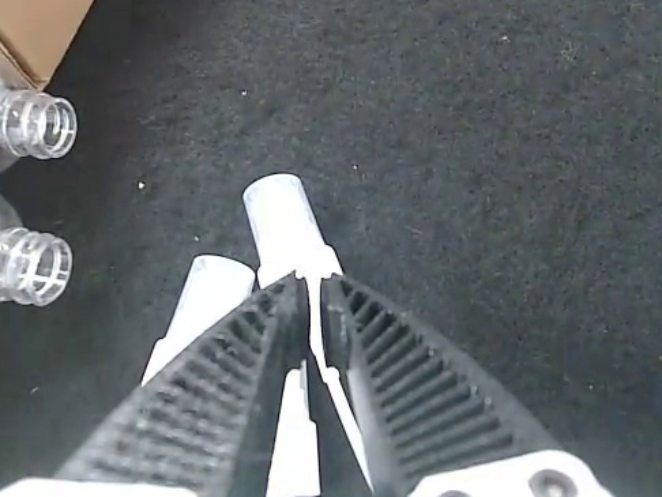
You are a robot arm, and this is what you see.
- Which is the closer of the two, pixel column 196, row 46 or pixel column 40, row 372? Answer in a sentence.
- Weighing pixel column 196, row 46 against pixel column 40, row 372 for camera distance, the nearer is pixel column 40, row 372.
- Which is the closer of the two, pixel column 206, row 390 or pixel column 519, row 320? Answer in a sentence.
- Weighing pixel column 206, row 390 against pixel column 519, row 320 for camera distance, the nearer is pixel column 206, row 390.
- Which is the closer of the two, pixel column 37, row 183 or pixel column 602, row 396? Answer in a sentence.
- Weighing pixel column 37, row 183 against pixel column 602, row 396 for camera distance, the nearer is pixel column 602, row 396.
